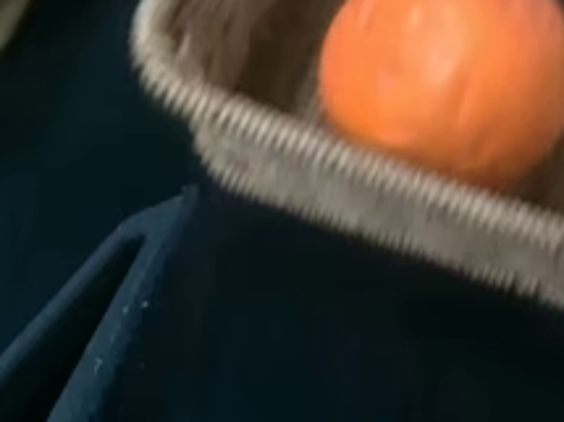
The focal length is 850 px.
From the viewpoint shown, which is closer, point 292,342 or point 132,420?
point 132,420

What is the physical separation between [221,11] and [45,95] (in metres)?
0.085

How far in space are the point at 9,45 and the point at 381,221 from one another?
6.18 inches

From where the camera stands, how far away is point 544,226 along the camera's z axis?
21.4cm

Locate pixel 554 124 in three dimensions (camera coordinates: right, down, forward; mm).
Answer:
(78, -25, 237)

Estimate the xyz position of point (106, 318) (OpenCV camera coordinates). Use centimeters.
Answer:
(-2.0, 1.3, 10.4)

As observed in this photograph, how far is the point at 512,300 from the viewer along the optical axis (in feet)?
0.905

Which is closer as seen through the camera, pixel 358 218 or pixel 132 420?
pixel 132 420

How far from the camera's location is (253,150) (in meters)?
0.260

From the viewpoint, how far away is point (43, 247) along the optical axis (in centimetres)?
31.1

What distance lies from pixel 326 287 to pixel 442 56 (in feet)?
0.319

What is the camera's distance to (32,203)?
0.318m

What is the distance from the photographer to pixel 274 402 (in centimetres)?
28.0

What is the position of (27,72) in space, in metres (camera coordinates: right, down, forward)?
(-0.089, -0.049, 0.334)

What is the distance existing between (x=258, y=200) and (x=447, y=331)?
0.080m

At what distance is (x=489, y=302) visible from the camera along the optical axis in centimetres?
27.7

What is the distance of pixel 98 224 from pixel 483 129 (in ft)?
0.476

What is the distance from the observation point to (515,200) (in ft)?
0.928

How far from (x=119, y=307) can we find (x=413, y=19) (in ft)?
0.485

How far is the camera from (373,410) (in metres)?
0.274
